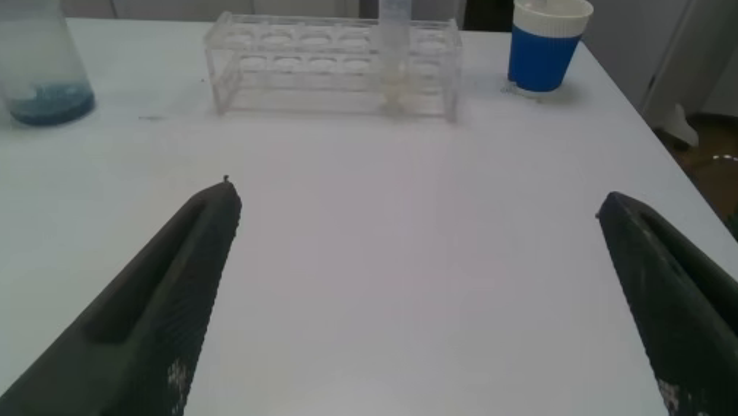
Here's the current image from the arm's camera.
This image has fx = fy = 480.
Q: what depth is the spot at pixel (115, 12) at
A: 1382 mm
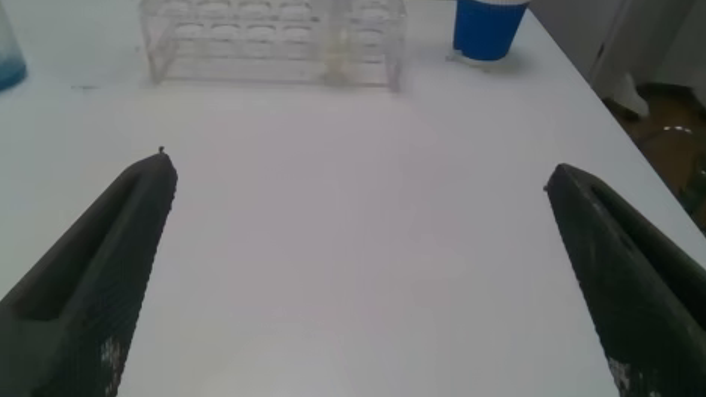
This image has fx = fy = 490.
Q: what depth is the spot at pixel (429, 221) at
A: 350 mm
